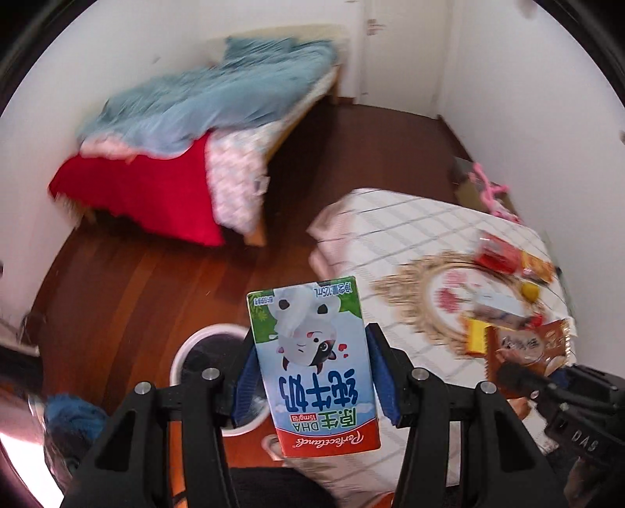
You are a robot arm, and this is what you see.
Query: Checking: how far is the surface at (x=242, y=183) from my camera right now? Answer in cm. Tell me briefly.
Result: It's 67.0 centimetres away.
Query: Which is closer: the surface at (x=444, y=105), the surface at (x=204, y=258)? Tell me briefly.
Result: The surface at (x=204, y=258), by the look of it.
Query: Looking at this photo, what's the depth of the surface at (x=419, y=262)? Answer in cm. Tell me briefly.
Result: Maybe 41.2 centimetres.
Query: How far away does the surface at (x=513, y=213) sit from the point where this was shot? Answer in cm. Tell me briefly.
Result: The camera is 91.4 centimetres from the surface at (x=513, y=213).
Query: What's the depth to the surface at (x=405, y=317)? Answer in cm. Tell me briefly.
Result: It's roughly 35.2 centimetres from the lens.
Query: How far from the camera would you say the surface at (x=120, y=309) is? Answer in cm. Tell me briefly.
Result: Maybe 79.9 centimetres.
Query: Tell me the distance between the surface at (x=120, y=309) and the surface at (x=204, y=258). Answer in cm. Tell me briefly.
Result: Around 48.2 centimetres, point to point.
